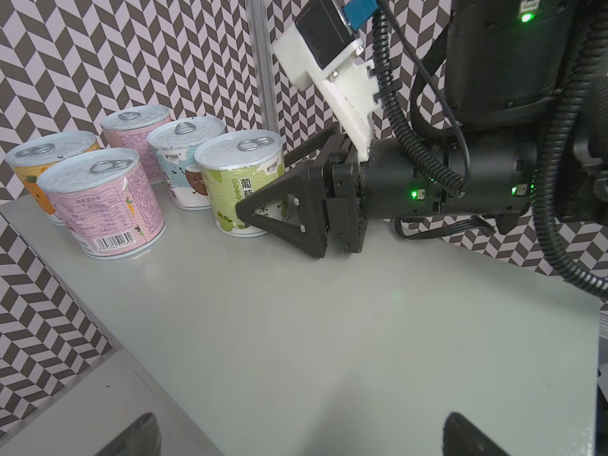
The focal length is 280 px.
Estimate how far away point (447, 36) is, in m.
0.16
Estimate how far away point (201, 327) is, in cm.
19.0
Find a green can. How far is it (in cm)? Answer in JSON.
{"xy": [240, 160], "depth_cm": 22.9}
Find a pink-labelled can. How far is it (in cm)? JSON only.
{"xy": [96, 188], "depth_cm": 21.3}
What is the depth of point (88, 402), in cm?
52.2
